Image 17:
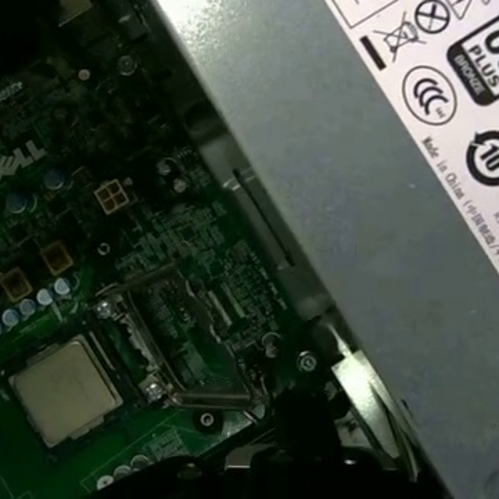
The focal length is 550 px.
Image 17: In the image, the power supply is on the right.
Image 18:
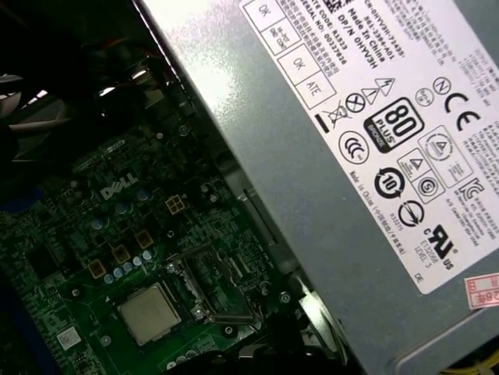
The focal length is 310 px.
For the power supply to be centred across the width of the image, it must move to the left.
